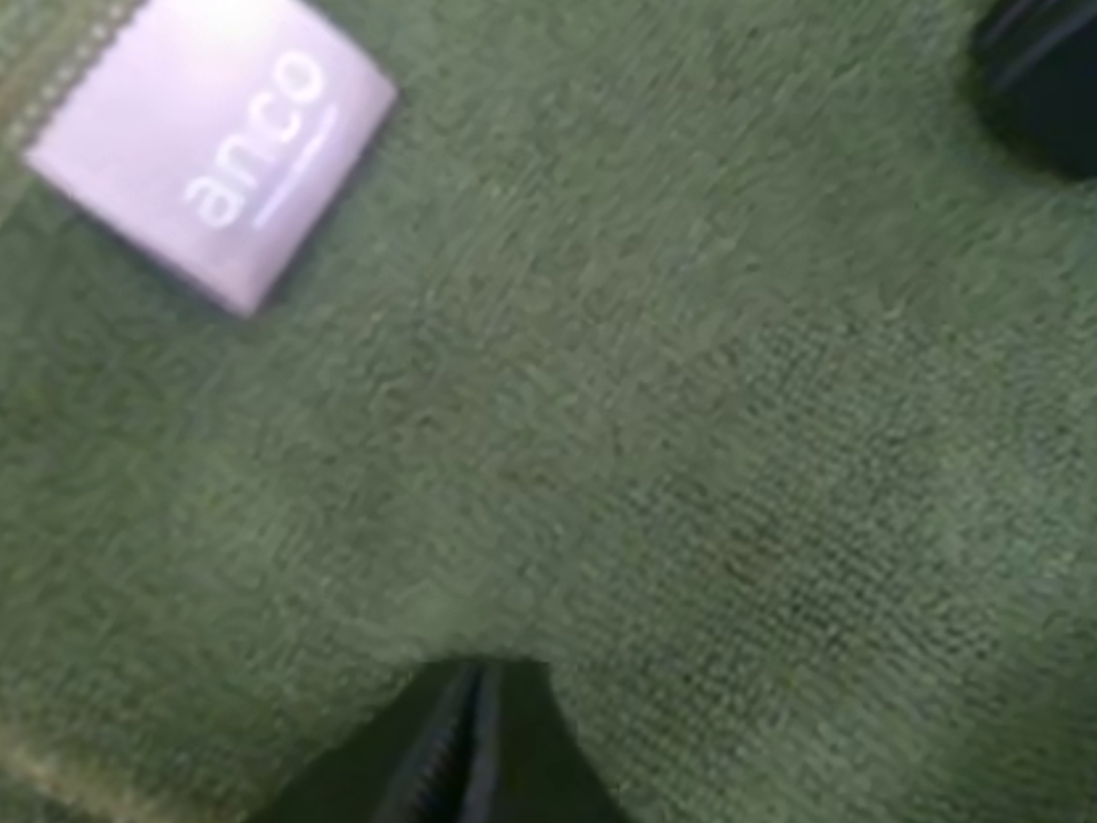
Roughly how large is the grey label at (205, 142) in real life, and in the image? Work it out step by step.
Physical size ~ 3.1 cm
Opposite edges: (130, 244), (308, 4)
Size in pixels = sqrt((308 - 130)**2 + (244 - 4)**2) = 299 px
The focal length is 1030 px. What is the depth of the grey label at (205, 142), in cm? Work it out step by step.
Depth = focal length * physical size / size in pixels = 1030 * 3.1 / 299 = 10.7 cm
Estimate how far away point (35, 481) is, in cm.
10.4
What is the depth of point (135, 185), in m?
0.097
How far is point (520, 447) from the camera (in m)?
0.119
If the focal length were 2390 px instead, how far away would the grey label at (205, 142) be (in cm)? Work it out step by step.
Depth = focal length * physical size / size in pixels = 2390 * 3.1 / 299 = 24.8 cm
